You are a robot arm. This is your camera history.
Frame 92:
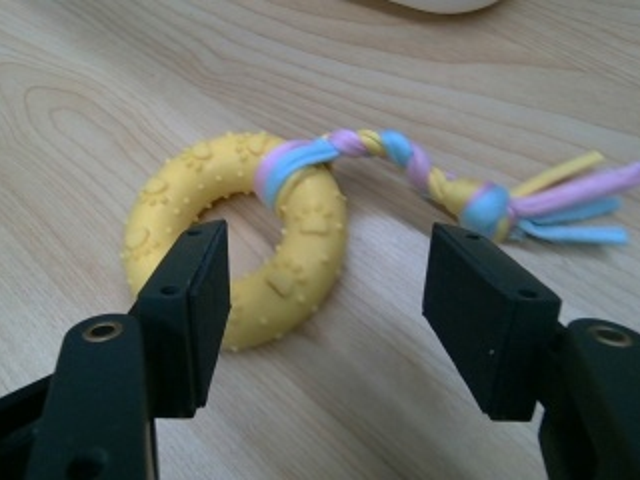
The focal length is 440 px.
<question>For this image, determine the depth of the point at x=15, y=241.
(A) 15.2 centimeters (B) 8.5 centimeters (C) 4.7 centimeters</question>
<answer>(A) 15.2 centimeters</answer>
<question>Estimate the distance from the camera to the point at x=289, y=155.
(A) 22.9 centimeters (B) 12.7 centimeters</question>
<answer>(B) 12.7 centimeters</answer>
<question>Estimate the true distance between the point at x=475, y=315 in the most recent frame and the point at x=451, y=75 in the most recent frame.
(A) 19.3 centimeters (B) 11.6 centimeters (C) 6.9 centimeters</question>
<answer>(B) 11.6 centimeters</answer>
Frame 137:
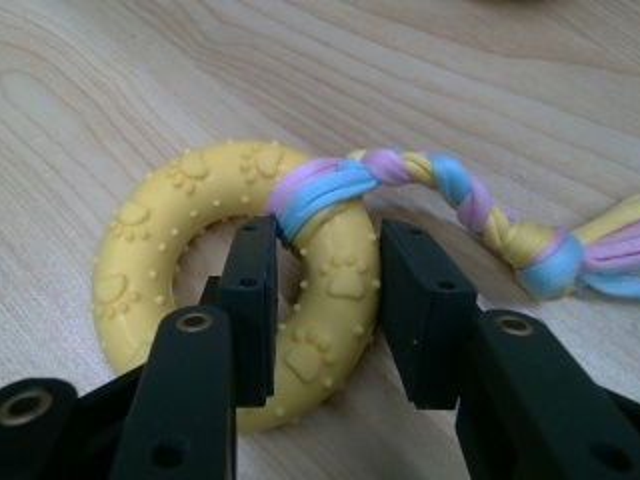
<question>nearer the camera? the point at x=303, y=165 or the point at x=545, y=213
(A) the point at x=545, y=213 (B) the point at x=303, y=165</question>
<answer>(B) the point at x=303, y=165</answer>
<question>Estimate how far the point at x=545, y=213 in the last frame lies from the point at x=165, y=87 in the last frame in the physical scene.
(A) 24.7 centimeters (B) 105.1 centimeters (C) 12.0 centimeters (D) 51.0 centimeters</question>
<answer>(C) 12.0 centimeters</answer>
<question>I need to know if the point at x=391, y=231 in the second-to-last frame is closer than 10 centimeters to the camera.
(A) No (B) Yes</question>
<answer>(A) No</answer>
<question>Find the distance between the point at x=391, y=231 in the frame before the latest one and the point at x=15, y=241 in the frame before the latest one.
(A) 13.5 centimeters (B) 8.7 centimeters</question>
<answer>(A) 13.5 centimeters</answer>
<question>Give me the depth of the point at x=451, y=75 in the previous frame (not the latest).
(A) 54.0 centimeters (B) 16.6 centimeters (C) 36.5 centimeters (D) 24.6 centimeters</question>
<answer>(B) 16.6 centimeters</answer>
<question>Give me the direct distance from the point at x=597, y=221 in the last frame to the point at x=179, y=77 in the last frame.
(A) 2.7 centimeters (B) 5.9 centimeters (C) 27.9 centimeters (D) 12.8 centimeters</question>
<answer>(D) 12.8 centimeters</answer>
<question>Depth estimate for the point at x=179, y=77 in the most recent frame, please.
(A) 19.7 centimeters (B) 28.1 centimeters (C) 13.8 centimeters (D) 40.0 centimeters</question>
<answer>(C) 13.8 centimeters</answer>
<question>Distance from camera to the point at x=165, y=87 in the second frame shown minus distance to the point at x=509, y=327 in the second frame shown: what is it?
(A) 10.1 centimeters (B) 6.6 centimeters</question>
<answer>(B) 6.6 centimeters</answer>
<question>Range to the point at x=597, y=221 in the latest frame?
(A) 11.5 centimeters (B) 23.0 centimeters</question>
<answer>(A) 11.5 centimeters</answer>
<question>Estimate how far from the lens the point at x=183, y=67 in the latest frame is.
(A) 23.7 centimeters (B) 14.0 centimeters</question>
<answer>(B) 14.0 centimeters</answer>
